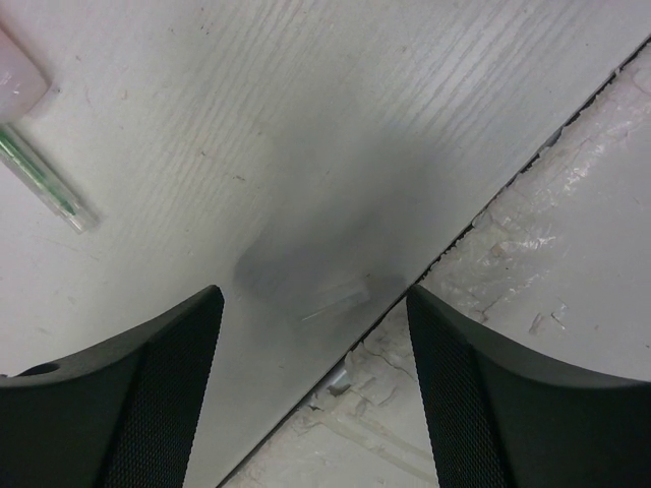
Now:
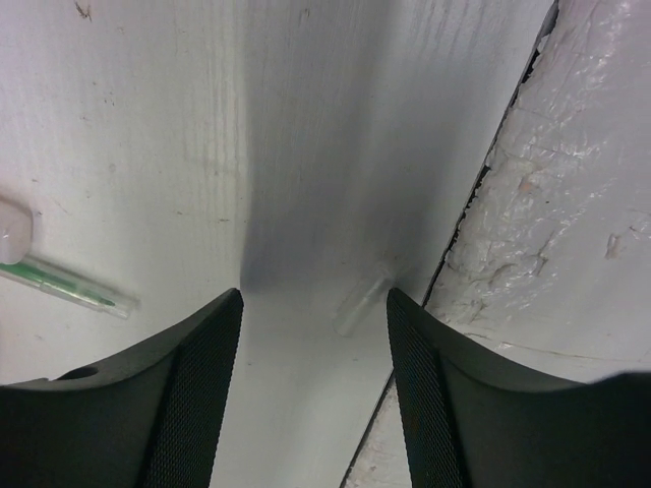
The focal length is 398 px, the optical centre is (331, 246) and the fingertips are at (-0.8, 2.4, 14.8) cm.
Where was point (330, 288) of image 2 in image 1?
[299, 284]
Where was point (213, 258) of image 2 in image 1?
[206, 210]
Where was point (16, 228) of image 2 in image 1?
[29, 90]
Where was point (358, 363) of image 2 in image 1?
[282, 371]
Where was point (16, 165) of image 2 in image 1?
[71, 36]
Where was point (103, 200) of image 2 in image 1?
[135, 108]
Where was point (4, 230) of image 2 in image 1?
[17, 85]
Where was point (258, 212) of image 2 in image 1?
[275, 186]
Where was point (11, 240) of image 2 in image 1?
[17, 98]
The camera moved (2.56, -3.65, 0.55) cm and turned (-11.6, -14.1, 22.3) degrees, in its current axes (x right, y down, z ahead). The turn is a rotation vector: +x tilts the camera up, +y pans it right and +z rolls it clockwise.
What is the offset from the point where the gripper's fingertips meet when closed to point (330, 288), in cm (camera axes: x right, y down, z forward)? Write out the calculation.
Same point in image 1: (299, 284)
Lens distortion: small
Without the rotation = (299, 284) rotated by (11.6, 14.1, -22.3) degrees = (397, 195)
Disparity in y = 195 - 288 = -93 px
Pixels from centre = 195 - 246 = -51 px
Depth = (focal length * move down - pixels from centre * move ahead) / disparity = (398 * (-3.65) - (-51) * 0.55) / (-93) = (-1452.7 - (-28.05)) / (-93) = -1424.65 / (-93) = 15.3 cm
Right of the camera = (x - centre x) * depth / focal length = (330 - 331) * 15.3 / 398 = 0.0 cm
Down from the camera = (y - centre y) * depth / focal length = (288 - 246) * 15.3 / 398 = 1.6 cm
From the fingertips = (right, down, depth) - fingertips = (0.0, 1.6, 15.3) - (-0.8, 2.4, 14.8) = (0.8, -0.8, 0.5) cm
Would closing now pinch that exact spot? maybe
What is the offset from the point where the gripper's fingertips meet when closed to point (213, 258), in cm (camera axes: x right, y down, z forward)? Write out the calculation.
Same point in image 1: (206, 210)
Lens distortion: small
Without the rotation = (206, 210) rotated by (11.6, 14.1, -22.3) degrees = (284, 163)
Disparity in y = 163 - 258 = -95 px
Pixels from centre = 163 - 246 = -83 px
Depth = (focal length * move down - pixels from centre * move ahead) / disparity = (398 * (-3.65) - (-83) * 0.55) / (-95) = (-1452.7 - (-45.65)) / (-95) = -1407.05 / (-95) = 14.8 cm
Right of the camera = (x - centre x) * depth / focal length = (213 - 331) * 14.8 / 398 = -4.4 cm
Down from the camera = (y - centre y) * depth / focal length = (258 - 246) * 14.8 / 398 = 0.4 cm
From the fingertips = (right, down, depth) - fingertips = (-4.4, 0.4, 14.8) - (-0.8, 2.4, 14.8) = (-3.6, -2.0, 0.0) cm
Would closing now pinch that exact spot? maybe
